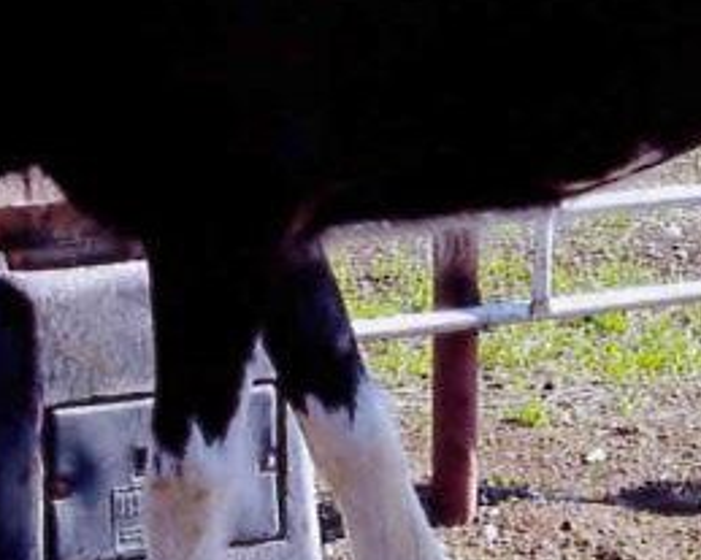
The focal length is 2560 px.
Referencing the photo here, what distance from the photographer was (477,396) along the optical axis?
6.23 metres

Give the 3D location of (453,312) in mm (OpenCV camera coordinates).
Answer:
(230, 73, 5724)

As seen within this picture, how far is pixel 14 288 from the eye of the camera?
4650mm

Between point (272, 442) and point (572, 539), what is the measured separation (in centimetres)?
102

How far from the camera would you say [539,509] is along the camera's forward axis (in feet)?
19.4

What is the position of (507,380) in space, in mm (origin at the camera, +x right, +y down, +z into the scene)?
(427, 273, 6974)

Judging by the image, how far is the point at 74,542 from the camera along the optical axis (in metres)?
4.78

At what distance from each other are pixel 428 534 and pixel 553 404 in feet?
7.51

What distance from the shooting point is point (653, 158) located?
15.1 feet

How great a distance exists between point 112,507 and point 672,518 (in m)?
1.61

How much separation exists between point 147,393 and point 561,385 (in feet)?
7.56

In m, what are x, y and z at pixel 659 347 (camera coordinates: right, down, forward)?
(0.88, 0.19, 7.28)

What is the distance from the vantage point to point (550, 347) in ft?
23.9

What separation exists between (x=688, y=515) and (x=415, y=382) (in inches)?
45.9

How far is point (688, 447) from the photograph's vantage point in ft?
21.0

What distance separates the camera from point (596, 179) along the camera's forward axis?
456 cm

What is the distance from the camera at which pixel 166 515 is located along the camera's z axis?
413 centimetres
